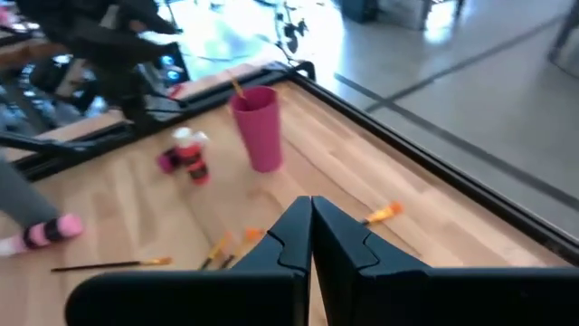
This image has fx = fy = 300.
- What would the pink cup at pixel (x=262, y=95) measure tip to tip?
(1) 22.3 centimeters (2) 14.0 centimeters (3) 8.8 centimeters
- 2
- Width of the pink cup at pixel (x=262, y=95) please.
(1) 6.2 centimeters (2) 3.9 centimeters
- 1
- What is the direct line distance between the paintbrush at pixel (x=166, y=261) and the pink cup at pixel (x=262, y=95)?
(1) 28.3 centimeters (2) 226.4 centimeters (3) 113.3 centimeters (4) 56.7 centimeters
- 1
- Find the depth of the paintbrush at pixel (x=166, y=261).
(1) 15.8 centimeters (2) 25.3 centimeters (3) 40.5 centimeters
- 3
